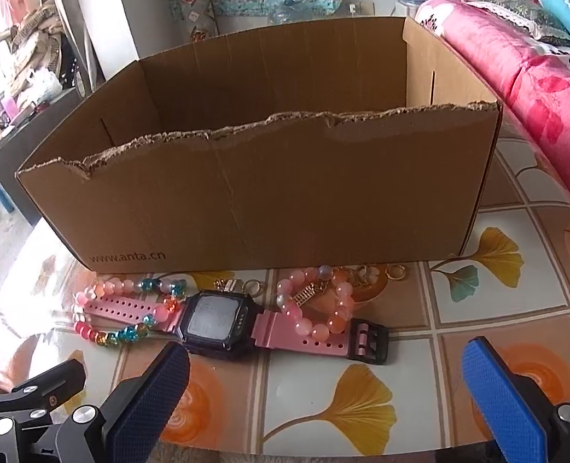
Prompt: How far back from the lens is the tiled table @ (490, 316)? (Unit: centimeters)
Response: 16.9 centimeters.

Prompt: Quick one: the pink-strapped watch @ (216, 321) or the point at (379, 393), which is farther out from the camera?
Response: The pink-strapped watch @ (216, 321).

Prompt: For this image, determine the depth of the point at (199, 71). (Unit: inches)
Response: 14.1 inches.

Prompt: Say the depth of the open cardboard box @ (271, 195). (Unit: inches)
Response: 6.9 inches.

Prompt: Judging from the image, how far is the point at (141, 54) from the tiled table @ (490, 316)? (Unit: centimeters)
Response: 198.1 centimeters.

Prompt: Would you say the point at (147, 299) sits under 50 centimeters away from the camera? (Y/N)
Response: Y.

